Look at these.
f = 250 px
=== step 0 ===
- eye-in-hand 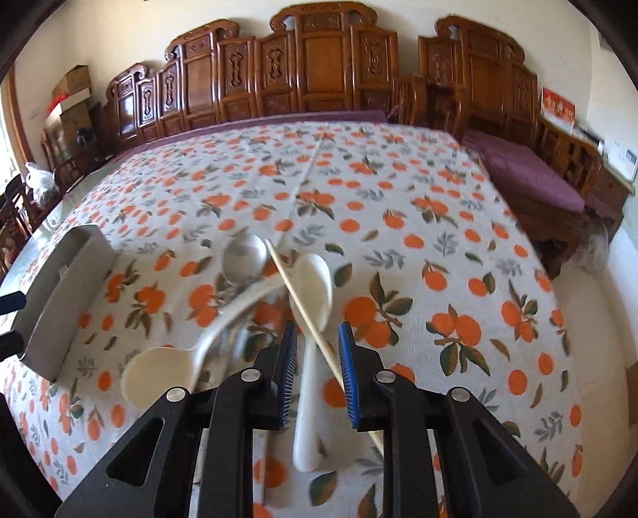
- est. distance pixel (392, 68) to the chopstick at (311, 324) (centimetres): 122
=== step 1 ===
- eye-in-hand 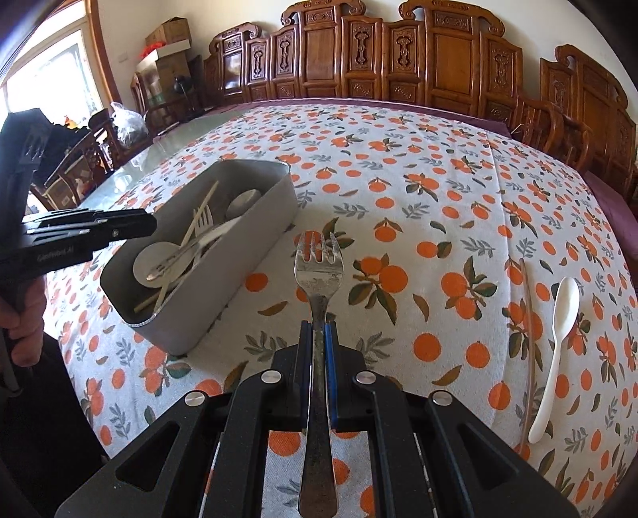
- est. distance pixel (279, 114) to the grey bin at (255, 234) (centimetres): 53
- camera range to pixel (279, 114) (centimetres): 57
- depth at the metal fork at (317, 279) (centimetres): 14
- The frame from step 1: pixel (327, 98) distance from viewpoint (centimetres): 106
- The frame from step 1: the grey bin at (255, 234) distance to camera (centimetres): 20
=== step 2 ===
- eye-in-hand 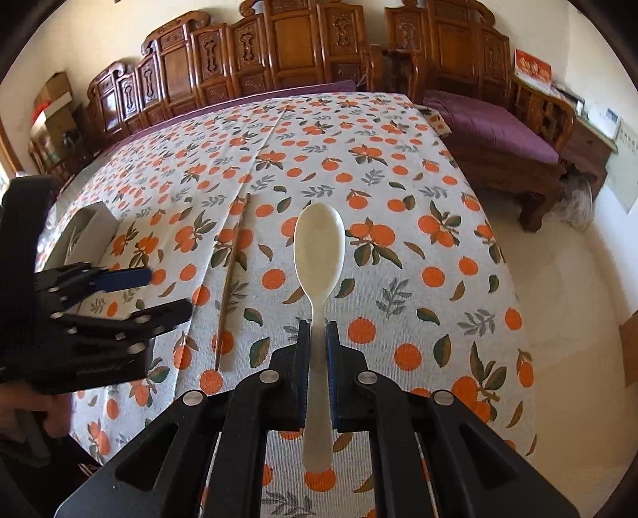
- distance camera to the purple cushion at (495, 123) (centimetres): 59
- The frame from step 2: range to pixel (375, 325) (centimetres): 18
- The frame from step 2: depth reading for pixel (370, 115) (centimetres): 41
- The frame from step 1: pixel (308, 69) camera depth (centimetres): 105
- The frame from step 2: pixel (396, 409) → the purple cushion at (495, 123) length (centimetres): 98
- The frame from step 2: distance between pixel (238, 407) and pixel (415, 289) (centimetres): 17
